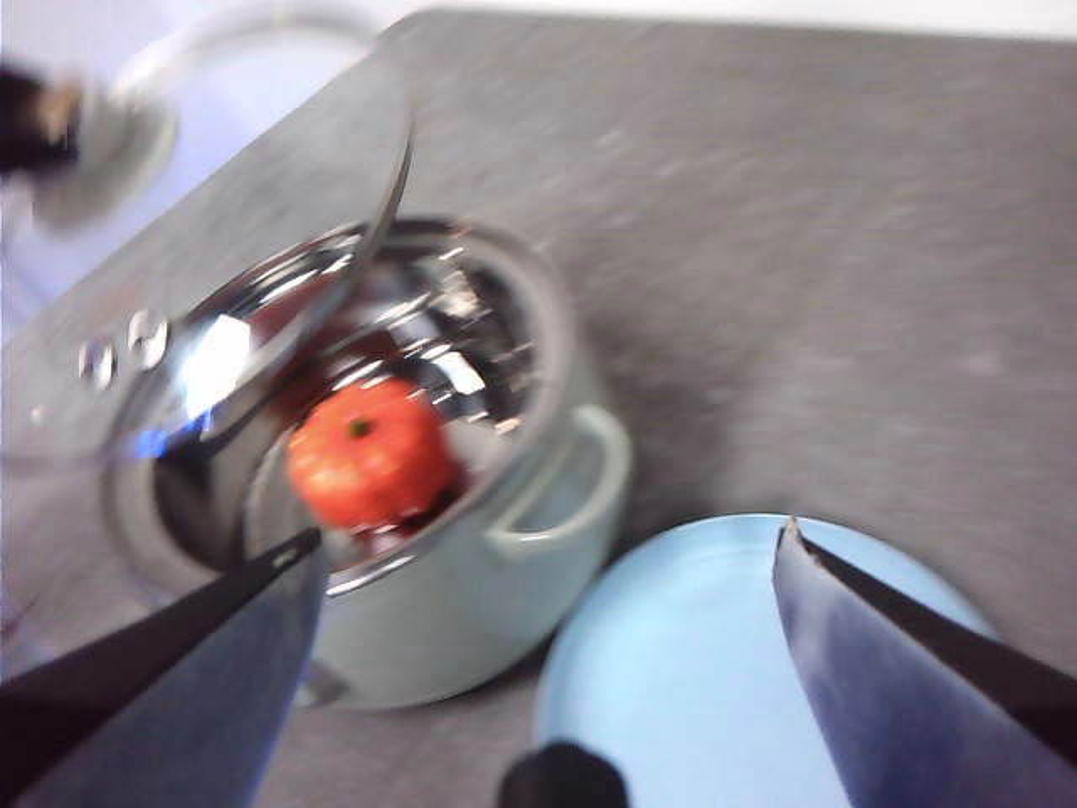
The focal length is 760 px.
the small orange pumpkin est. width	3.1 in
